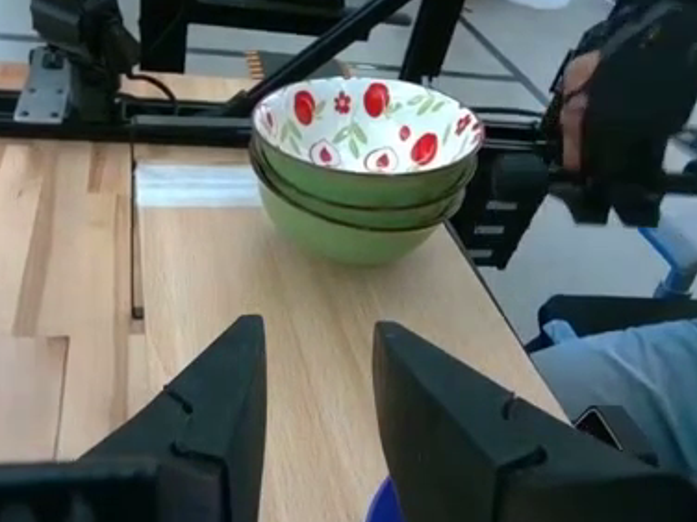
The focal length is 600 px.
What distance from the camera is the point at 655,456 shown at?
1.412ft

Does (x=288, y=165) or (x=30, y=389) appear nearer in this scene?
(x=288, y=165)

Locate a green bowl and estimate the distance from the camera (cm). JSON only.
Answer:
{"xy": [358, 197], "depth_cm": 27.9}

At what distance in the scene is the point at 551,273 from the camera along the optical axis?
2.182m

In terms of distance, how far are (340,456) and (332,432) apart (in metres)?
0.012

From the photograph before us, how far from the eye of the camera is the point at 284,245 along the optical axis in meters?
0.354

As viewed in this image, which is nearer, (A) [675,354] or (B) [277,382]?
(B) [277,382]

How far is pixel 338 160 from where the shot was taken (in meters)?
0.364

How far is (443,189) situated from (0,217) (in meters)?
0.426

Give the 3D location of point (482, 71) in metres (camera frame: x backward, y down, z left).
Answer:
(-3.272, -1.013, -0.703)

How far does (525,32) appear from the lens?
12.756 feet

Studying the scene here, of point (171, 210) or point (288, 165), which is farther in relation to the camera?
point (171, 210)

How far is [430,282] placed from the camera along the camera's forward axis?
35.8 centimetres

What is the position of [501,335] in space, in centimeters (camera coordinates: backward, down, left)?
(-33.9, 4.0, -8.1)

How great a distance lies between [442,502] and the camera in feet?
0.255

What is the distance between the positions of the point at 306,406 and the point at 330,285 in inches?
3.22

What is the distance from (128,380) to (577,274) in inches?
79.50

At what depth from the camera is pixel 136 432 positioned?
0.208 feet
